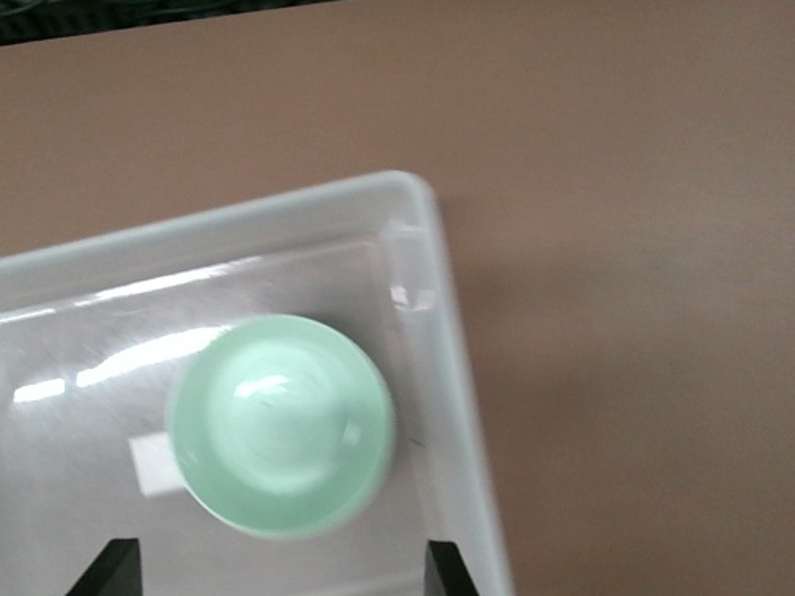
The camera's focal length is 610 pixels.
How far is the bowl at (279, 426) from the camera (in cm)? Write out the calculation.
Physical size ≈ 12.3 cm
Opposite edges: (201, 504), (365, 353)
Size in pixels = √((365 − 201)² + (504 − 353)²) = 223 px
Distance = focal length × physical size ÷ size in pixels = 610 × 12.3 ÷ 223 = 33.6 cm
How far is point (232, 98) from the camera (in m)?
0.361
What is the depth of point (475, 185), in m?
0.364
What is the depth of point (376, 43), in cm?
36.0
